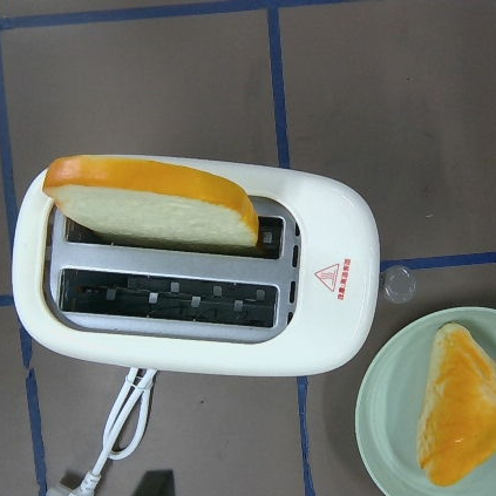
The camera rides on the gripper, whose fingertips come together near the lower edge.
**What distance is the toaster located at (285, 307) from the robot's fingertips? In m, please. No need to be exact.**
0.18 meters.

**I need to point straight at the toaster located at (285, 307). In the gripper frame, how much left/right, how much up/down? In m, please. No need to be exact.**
0.02 meters left and 0.03 meters up.

